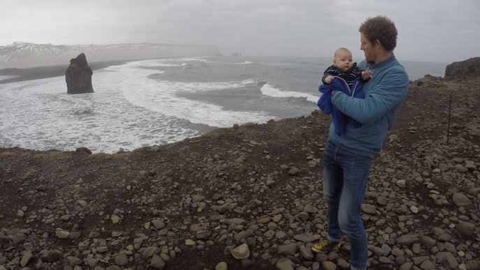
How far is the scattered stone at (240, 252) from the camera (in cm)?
324.4
